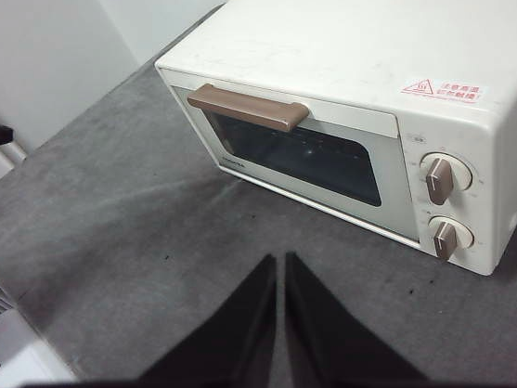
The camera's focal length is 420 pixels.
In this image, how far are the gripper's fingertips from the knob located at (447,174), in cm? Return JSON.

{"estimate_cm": 20.2}

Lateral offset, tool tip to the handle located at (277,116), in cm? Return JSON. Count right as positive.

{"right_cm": -0.1}

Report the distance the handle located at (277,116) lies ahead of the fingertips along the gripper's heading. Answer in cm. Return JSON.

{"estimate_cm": 23.3}

